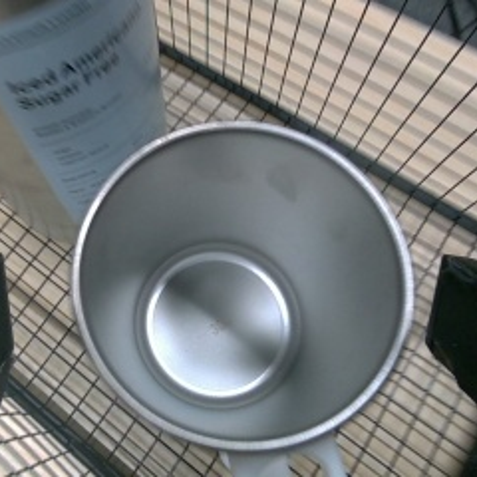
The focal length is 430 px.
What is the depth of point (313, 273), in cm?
11.7
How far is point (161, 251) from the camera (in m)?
0.130
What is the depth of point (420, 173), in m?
0.238
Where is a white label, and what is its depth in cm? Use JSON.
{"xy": [80, 90], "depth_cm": 12.3}
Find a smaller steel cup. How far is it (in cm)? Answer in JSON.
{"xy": [241, 289], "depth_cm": 13.3}
